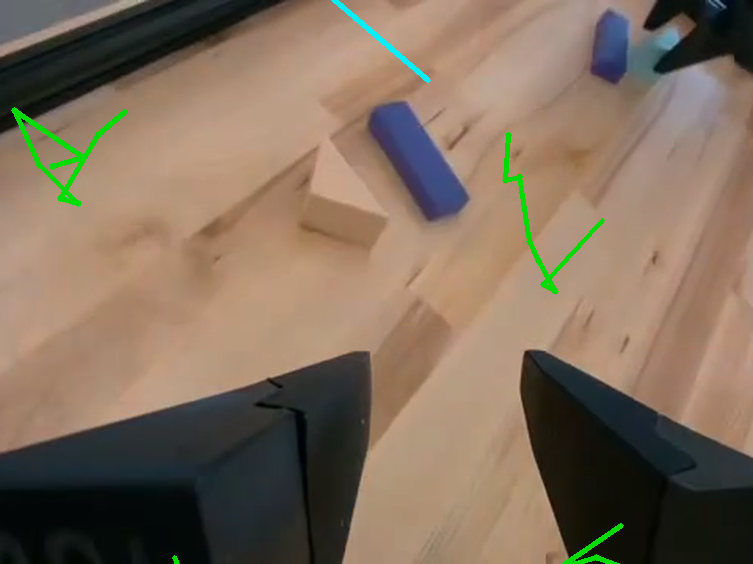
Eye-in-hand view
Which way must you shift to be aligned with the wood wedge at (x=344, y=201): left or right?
left
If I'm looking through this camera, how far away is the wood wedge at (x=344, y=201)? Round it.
25 centimetres
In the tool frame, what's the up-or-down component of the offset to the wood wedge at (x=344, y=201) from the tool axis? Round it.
1 centimetre up
